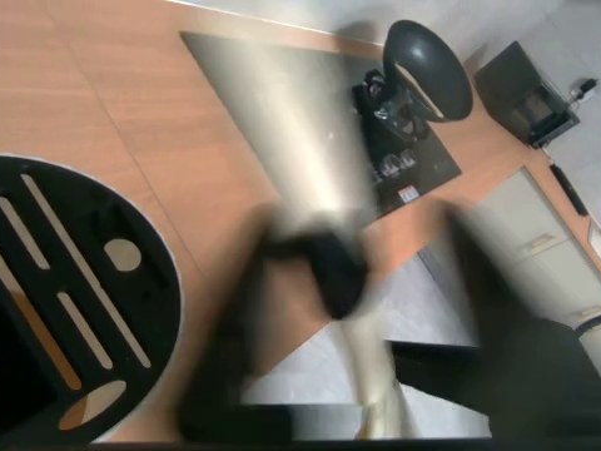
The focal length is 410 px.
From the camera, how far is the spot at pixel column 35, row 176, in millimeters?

205mm

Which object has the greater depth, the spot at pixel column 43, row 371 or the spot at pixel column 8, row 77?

the spot at pixel column 8, row 77

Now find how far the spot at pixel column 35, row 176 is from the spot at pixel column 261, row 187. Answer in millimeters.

377mm

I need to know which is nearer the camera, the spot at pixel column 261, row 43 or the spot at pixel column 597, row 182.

the spot at pixel column 261, row 43

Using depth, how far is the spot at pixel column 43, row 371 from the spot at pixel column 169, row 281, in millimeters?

67mm

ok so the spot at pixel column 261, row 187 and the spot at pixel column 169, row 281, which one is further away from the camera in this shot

the spot at pixel column 261, row 187

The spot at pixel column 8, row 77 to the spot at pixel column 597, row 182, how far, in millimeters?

2226mm

